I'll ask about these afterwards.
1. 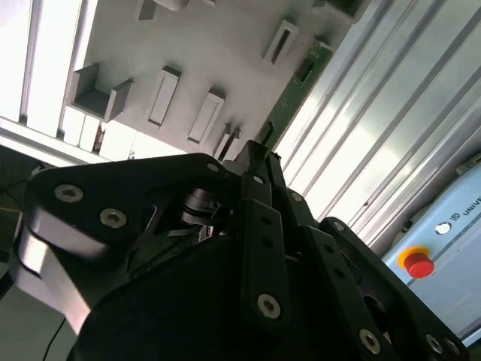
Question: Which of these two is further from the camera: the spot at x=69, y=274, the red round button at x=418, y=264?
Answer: The red round button at x=418, y=264

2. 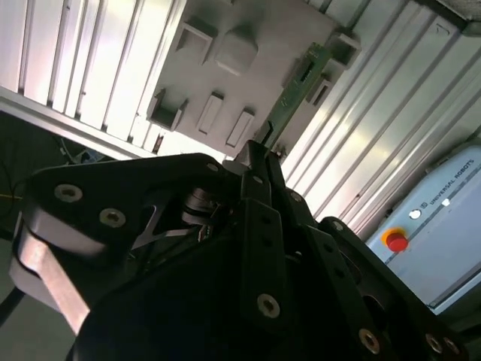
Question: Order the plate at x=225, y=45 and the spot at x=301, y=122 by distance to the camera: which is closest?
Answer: The plate at x=225, y=45

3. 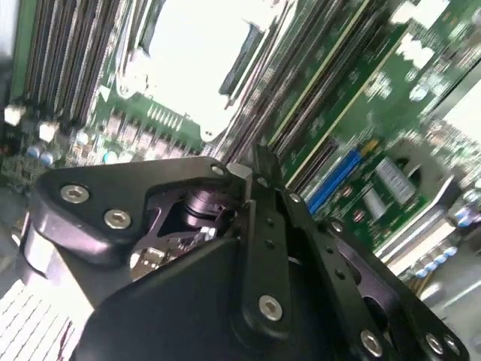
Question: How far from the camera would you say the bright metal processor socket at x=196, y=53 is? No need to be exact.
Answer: 157 mm

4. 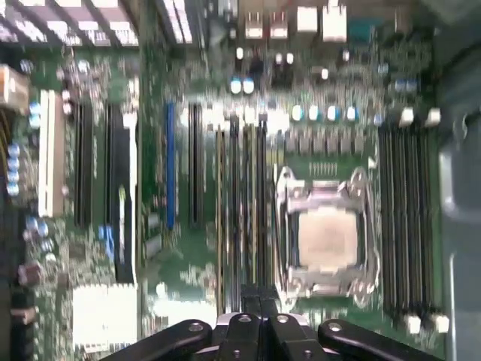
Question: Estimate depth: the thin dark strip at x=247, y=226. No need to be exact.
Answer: 219 mm

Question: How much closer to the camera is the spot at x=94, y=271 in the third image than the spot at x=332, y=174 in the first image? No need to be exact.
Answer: 278 mm

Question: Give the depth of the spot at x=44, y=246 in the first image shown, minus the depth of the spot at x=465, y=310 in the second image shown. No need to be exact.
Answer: -1829 mm

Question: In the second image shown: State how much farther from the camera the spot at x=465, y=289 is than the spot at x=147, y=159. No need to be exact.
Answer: 425 mm

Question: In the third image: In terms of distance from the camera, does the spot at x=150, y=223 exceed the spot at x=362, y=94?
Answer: No

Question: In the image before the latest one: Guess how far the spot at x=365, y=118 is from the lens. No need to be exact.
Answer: 177 mm

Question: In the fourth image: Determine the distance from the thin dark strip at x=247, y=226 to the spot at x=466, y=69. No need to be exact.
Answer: 185 mm

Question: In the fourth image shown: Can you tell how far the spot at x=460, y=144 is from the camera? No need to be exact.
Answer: 213 mm

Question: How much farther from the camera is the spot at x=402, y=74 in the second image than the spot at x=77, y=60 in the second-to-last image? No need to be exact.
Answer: 215 mm

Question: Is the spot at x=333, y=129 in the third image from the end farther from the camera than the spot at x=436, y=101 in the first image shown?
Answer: Yes

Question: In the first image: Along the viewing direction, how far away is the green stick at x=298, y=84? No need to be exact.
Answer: 165 mm

